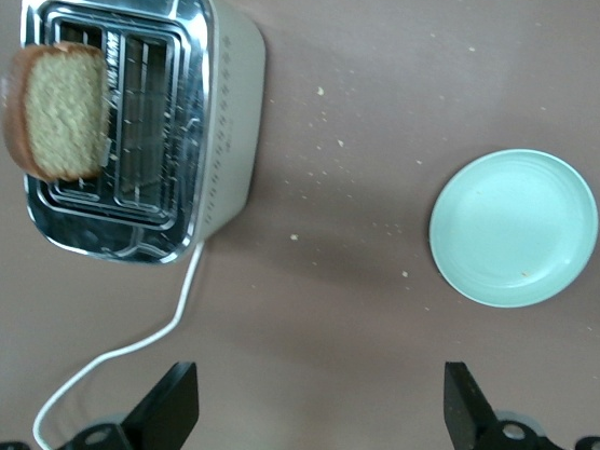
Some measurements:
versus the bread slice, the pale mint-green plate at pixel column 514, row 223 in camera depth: farther
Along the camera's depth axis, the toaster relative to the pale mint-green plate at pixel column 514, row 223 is closer.
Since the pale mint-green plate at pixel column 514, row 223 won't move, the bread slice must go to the right in the image to meet it.
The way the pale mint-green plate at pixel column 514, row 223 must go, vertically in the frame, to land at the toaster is up.
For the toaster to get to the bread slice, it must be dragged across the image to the left.
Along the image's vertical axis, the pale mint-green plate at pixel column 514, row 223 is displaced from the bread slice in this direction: down.
